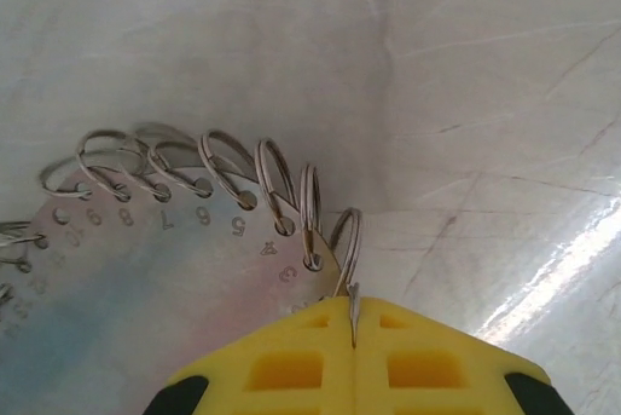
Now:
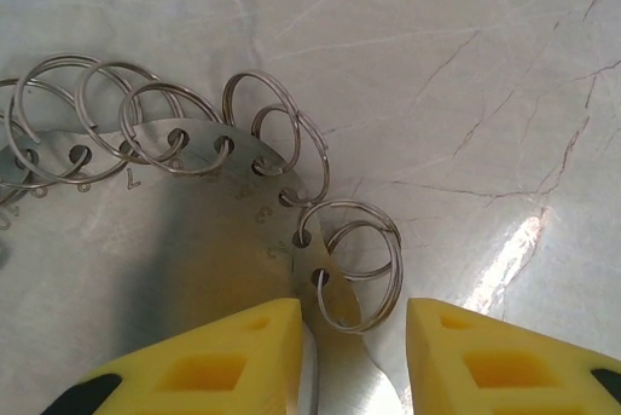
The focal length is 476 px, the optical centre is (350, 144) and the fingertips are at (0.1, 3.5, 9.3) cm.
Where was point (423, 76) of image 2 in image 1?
[556, 73]
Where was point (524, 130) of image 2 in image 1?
out of view
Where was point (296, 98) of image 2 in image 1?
[422, 95]
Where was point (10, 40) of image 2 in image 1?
[180, 48]
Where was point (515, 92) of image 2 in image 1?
out of view
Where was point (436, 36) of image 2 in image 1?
[576, 30]
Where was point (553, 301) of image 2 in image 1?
out of view
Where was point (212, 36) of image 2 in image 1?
[345, 36]
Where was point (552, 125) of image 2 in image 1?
out of view
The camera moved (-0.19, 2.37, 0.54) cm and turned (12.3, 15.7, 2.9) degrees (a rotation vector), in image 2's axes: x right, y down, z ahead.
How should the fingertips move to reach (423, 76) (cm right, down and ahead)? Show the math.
In image 1: (556, 73)
Lens distortion: small
Without the rotation = (556, 73) rotated by (-12.3, -15.7, -2.9) degrees = (412, 171)
Shift in y = 171 − 76 = 95 px
Pixels from centre = 171 − 144 = 27 px
Depth = (focal length × move down − pixels from centre × move ahead) / shift = (476 × 2.37 − 27 × 0.54) / 95 = (1128.12 − 14.58) / 95 = 1113.54 / 95 = 11.7 cm
Right of the camera = (x − centre x) × depth / focal length = (423 − 350) × 11.7 / 476 = 1.8 cm
Down from the camera = (y − centre y) × depth / focal length = (76 − 144) × 11.7 / 476 = -1.7 cm
Offset = (right, down, depth) − fingertips = (1.8, -1.7, 11.7) − (0.1, 3.5, 9.3) = (1.7, -5.2, 2.4) cm
Would closing now pinch that exact spot? no
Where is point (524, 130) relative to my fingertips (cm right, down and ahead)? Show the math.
In image 1: out of view, so can't triangulate
Depth ≈ 12.3 cm
Right of the camera = (x − centre x) × depth / focal length = (524 − 350) × 12.3 / 476 = 4.5 cm
Down from the camera = (y − centre y) × depth / focal length = (130 − 144) × 12.3 / 476 = -0.4 cm
Offset = (right, down, depth) − fingertips = (4.5, -0.4, 12.3) − (0.1, 3.5, 9.3) = (4.4, -3.9, 3.0) cm
Would closing now pinch that exact spot? no
